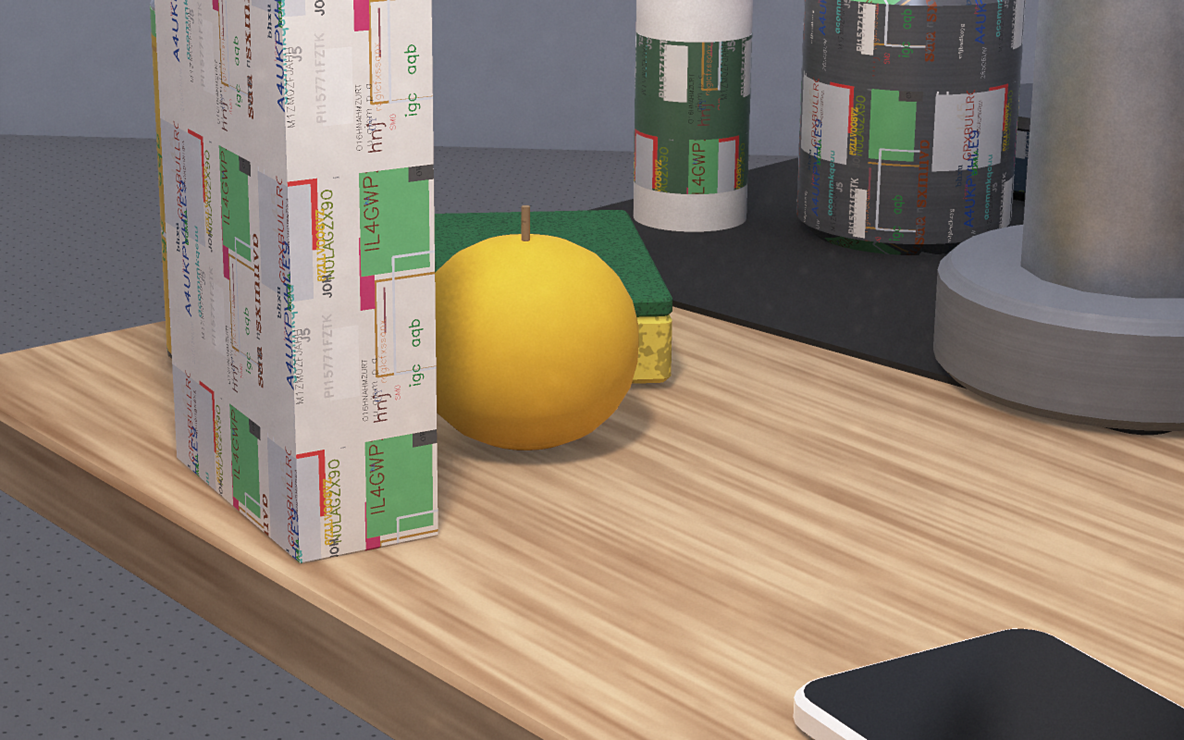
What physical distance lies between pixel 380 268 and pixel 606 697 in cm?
13.0

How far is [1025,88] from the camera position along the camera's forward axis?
1029 millimetres

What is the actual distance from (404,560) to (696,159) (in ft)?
1.111

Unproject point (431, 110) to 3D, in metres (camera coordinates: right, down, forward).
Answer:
(-0.041, -0.066, 0.603)

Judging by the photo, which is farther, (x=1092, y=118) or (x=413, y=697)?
(x=1092, y=118)

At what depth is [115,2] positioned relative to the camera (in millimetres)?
4059

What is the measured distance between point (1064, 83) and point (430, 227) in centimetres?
22.2

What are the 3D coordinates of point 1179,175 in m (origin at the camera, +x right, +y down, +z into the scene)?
(0.176, -0.058, 0.717)

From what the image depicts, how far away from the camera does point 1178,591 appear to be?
2.002 ft

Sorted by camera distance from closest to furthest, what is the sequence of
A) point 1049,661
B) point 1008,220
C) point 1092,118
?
point 1049,661, point 1092,118, point 1008,220

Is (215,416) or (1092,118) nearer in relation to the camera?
(215,416)

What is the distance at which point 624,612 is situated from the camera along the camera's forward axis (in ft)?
1.950

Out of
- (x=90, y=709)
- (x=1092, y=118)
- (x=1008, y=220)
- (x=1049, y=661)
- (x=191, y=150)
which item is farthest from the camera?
(x=90, y=709)

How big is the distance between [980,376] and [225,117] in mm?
256

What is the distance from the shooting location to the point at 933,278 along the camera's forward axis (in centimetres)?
87.3

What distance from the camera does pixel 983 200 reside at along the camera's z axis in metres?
0.899

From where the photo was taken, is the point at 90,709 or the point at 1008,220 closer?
the point at 1008,220

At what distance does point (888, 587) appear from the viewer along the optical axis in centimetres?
61.1

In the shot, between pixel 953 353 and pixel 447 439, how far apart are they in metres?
0.164

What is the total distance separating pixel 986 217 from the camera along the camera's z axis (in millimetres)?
903

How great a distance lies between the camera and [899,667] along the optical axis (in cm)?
54.7

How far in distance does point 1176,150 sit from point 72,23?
3.565 m

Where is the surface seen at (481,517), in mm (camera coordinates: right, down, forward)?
(-30, 40, 654)
